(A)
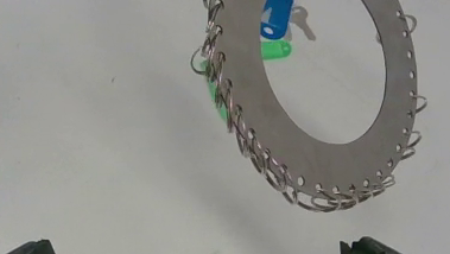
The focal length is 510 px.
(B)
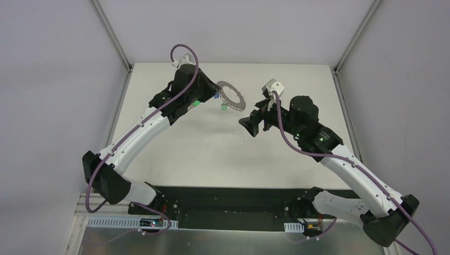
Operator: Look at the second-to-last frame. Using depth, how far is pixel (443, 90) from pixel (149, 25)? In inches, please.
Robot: 12.8 inches
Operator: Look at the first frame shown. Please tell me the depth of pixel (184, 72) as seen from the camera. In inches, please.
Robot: 22.2 inches
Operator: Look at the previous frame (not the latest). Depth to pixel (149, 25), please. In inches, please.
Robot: 23.7 inches
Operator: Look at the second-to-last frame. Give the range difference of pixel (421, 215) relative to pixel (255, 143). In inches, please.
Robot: 9.4 inches
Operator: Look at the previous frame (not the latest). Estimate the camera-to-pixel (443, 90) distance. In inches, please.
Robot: 21.2 inches
